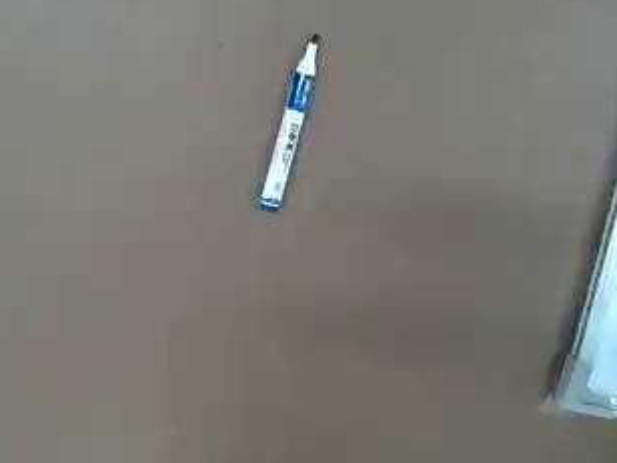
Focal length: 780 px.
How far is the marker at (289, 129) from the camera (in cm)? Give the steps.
True size ≈ 13.6 cm
Edge pixels: (268, 209), (316, 35)
Size in the image = √((316 − 268)² + (209 − 35)²) = 180 px
Depth = focal length × true size ÷ size in the image = 780 × 13.6 ÷ 180 = 58.9 cm
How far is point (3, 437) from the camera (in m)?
0.644
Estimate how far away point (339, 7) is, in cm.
58.4
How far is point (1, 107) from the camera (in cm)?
58.9
